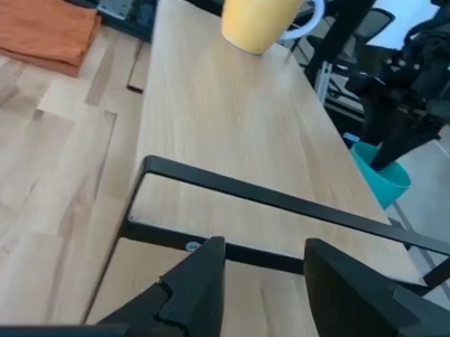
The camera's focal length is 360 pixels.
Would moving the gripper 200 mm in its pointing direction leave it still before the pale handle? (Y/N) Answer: Y
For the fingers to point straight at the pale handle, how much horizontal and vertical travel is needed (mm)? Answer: 69 mm right, 84 mm up
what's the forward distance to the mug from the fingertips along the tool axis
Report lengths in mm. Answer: approx. 351 mm
